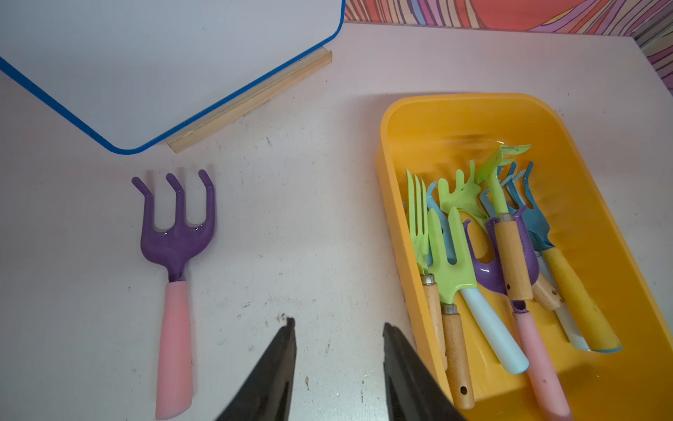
Which way is the pink handle located at (174, 379) from the hand, and how far along each of the hand's axes?
1) left 138mm / down 124mm / forward 54mm
2) right 138mm / down 124mm / forward 54mm
3) right 138mm / up 124mm / forward 54mm
4) left 138mm / up 124mm / forward 54mm
1

